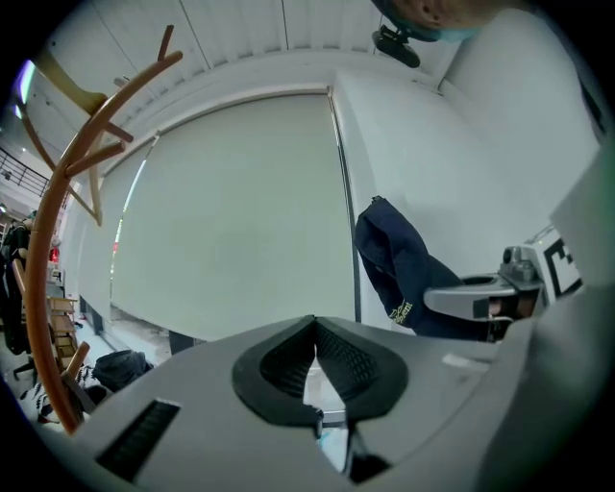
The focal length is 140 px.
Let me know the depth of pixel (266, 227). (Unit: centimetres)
62.5 cm.

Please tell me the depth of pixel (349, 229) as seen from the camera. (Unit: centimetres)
61.0 cm.

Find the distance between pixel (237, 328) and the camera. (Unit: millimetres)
532 mm.

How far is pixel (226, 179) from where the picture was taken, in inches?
27.6 in.

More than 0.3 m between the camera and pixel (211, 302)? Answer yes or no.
Yes.

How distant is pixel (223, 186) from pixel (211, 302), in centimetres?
59.5 cm.

